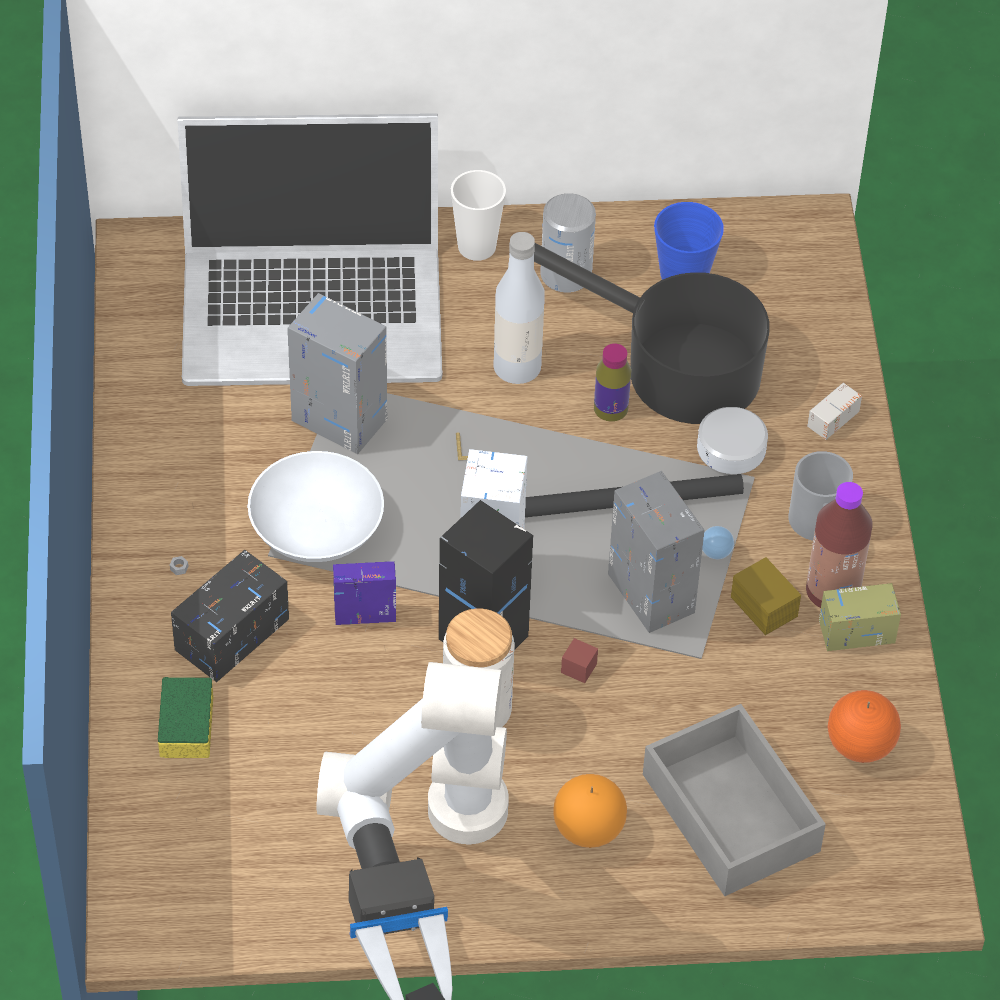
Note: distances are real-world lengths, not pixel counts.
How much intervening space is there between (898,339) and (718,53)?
4.533 feet

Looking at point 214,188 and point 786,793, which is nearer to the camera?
point 786,793

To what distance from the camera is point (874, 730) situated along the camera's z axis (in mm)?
3686

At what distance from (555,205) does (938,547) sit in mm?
1260

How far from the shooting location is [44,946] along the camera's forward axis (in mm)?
4634

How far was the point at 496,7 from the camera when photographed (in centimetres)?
398.8

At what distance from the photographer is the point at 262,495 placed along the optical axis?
392.1 cm

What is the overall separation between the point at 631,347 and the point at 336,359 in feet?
1.297

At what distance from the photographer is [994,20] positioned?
5.838 meters

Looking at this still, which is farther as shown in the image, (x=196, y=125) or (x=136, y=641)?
(x=196, y=125)

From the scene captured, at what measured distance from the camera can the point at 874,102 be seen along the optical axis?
570.5 cm

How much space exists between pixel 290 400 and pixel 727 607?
615 millimetres

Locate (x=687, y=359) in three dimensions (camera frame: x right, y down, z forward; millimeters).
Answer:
(236, -177, 4105)

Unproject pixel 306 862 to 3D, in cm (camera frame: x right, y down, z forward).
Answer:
(-21.6, 40.5, 364.4)

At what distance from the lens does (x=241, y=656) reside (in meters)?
3.804

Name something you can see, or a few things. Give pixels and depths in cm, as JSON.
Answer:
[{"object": "cup", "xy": [687, 238], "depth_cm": 419.3}, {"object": "laptop", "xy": [307, 238], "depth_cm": 418.1}]

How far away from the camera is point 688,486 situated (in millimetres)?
3950
